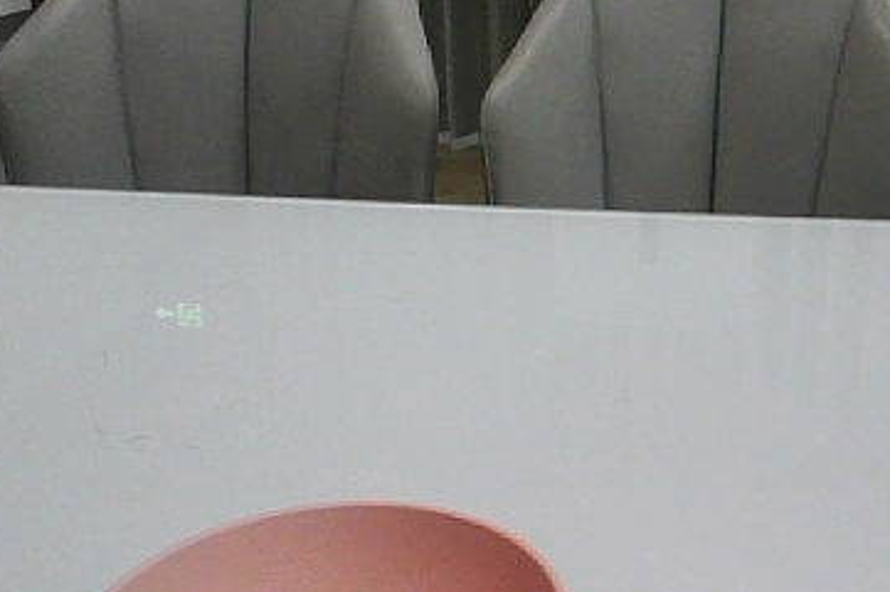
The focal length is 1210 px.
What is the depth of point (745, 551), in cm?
49.0
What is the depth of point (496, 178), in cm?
123.4
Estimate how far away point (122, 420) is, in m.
0.58
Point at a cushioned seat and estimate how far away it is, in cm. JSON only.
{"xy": [235, 53], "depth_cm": 135.5}
